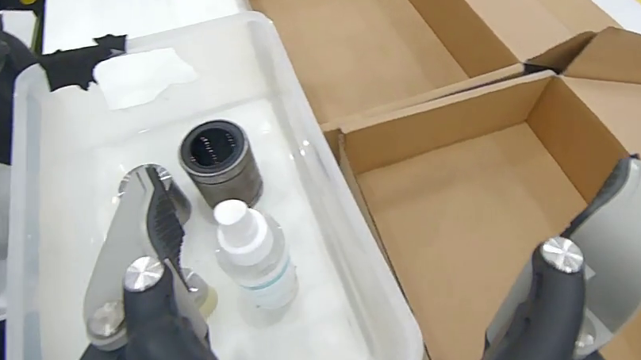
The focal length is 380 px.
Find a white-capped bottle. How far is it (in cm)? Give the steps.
Position in the image: (254, 255)
Edge pixels: (221, 264), (287, 243)
Span in the image = sqrt((287 - 221)^2 + (264 - 243)^2) = 69 px
True span: about 3.7 cm
Depth = focal length * true span / span in the image = 380 * 3.7 / 69 = 20.4 cm
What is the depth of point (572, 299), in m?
0.076
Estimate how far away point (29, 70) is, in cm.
27.8
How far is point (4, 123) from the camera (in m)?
0.581
